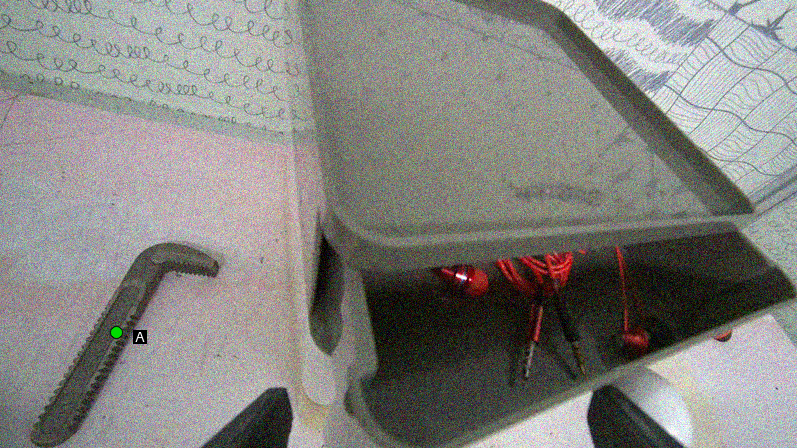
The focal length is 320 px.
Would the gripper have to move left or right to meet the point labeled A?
left
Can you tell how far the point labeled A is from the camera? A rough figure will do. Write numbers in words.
two hundred five millimetres
